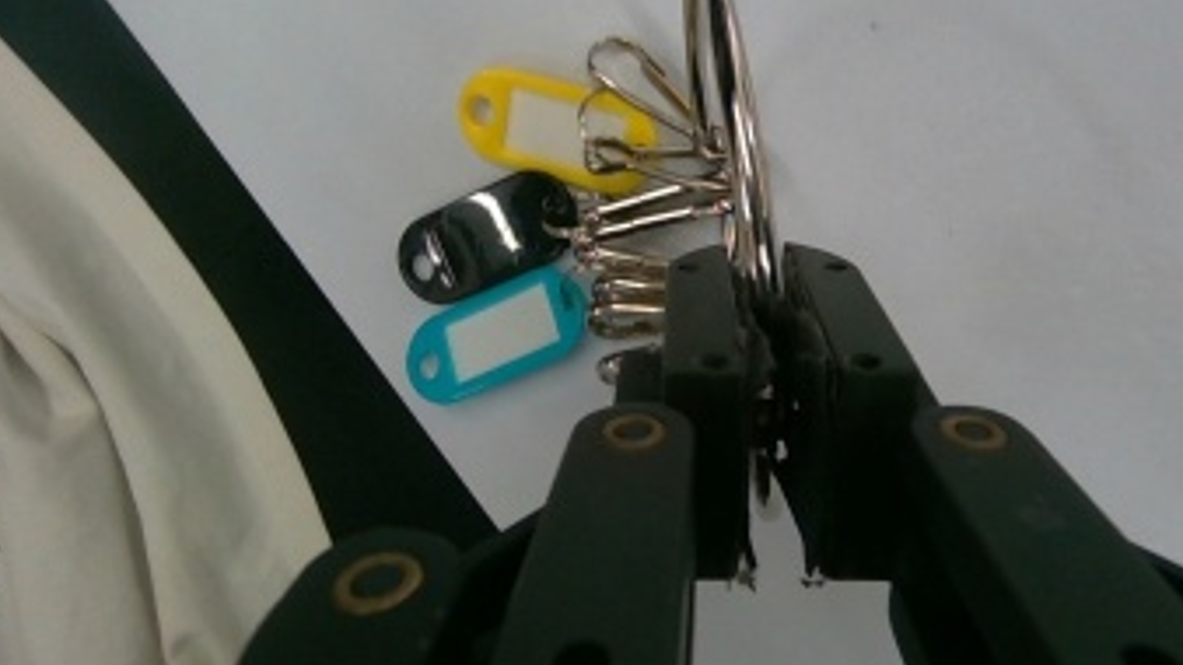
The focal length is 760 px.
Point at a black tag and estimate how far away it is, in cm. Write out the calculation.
Position in the image: (481, 239)
Opposite edges: (470, 195), (507, 282)
Span in pixels = sqrt((507 - 470)^2 + (282 - 195)^2) = 95 px
Actual span: about 2.2 cm
Distance from the camera = focal length * actual span / span in pixels = 760 * 2.2 / 95 = 17.6 cm
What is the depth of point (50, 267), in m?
0.270
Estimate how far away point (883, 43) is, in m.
0.160
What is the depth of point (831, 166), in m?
0.165
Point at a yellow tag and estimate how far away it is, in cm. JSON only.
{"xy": [533, 131], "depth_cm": 17.4}
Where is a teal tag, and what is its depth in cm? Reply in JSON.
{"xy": [495, 337], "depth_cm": 17.7}
